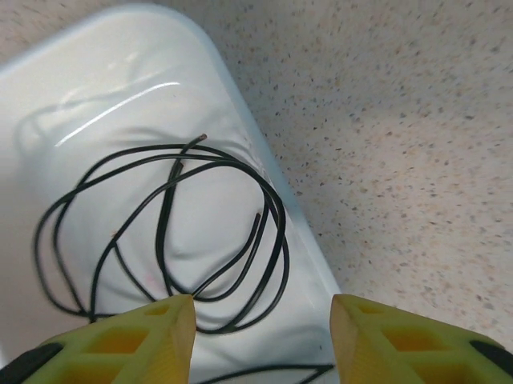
**Range to the white tray at (134, 76), in centimeters? A rough figure will do. Reply in plain English.**
From the look of it, the white tray at (134, 76) is 19 centimetres from the camera.

**Measure the sideways offset of the white tray at (134, 76) from the jaws. In centimeters, please. A rough figure will do. Reply in plain English.**
Lining my fingers up with the white tray at (134, 76) takes a sideways move of 8 centimetres to the left.

**If I want the jaws centered on the white tray at (134, 76) vertically in the wrist view, how far up or down do I go, in centimeters? A rough figure will do. Reply in plain English.**
In the wrist camera image, the vertical offset of the white tray at (134, 76) from the gripper's pointing line is 5 centimetres up.

